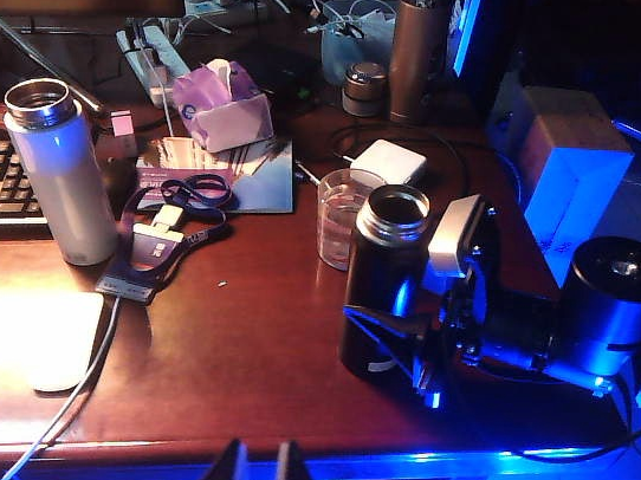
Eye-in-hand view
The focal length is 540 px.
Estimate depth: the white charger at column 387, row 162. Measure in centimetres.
72.0
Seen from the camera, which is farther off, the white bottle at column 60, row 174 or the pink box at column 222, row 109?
pink box
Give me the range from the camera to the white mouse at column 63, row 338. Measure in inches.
20.8
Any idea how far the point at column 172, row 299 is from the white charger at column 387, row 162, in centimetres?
33.3
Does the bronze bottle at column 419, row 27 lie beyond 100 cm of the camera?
No
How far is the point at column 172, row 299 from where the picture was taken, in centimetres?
57.7
